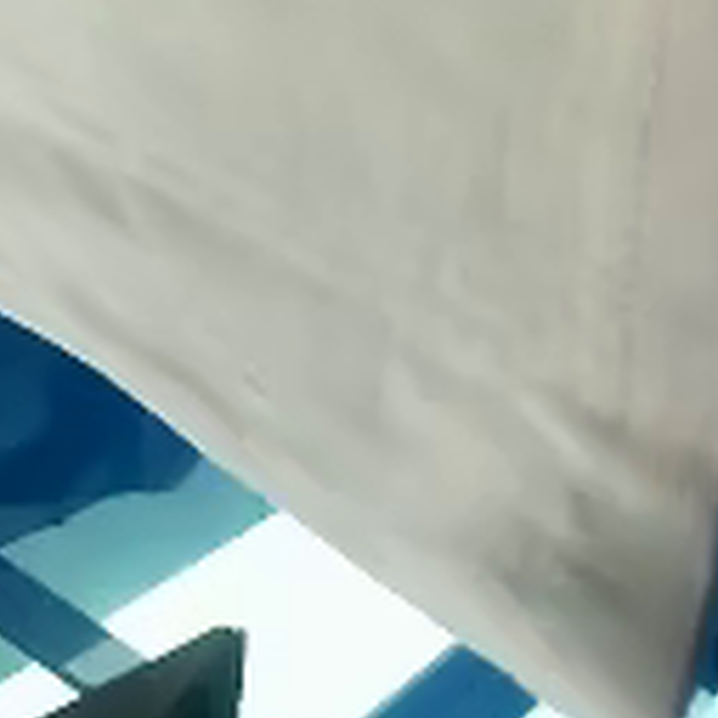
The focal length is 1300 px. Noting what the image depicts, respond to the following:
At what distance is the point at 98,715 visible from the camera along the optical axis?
0.13 m

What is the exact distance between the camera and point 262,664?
229 mm

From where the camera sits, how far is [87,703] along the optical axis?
0.13 meters

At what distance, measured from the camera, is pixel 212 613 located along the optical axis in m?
0.23
